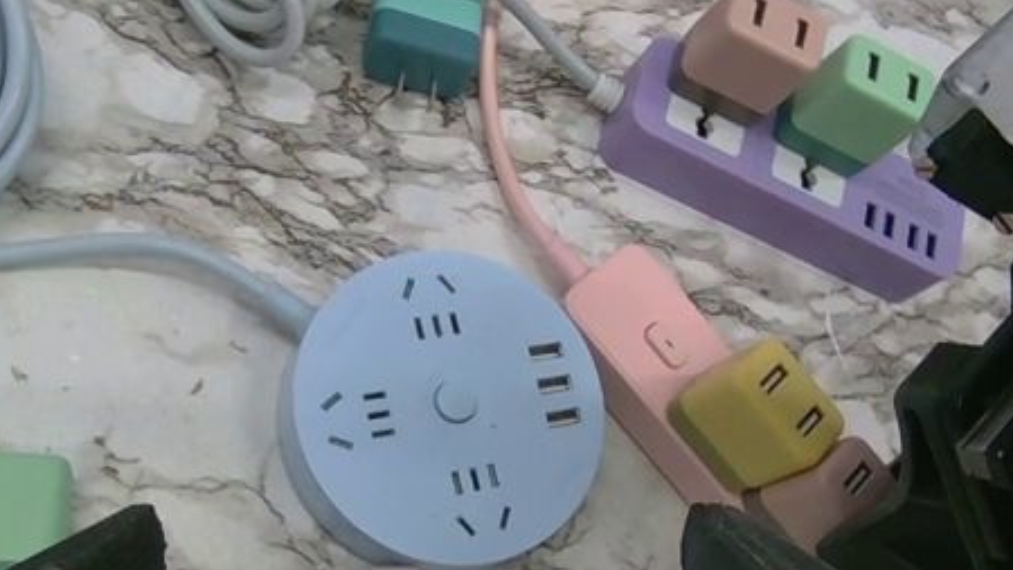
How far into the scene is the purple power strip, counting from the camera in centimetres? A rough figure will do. Somewhere near 40 centimetres.
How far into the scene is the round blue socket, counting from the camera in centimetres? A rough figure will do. Somewhere near 32 centimetres.
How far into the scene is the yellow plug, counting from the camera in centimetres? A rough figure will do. Somewhere near 31 centimetres.
